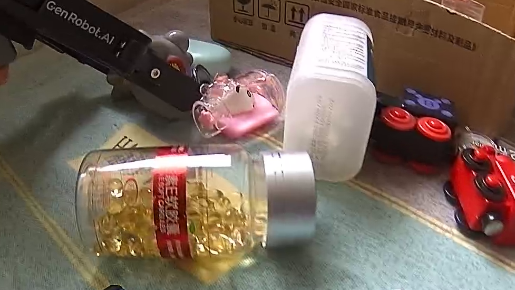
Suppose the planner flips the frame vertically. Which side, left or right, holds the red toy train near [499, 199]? right
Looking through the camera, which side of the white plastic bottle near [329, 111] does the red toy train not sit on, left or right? left
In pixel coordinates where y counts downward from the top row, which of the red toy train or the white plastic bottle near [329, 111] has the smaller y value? the white plastic bottle
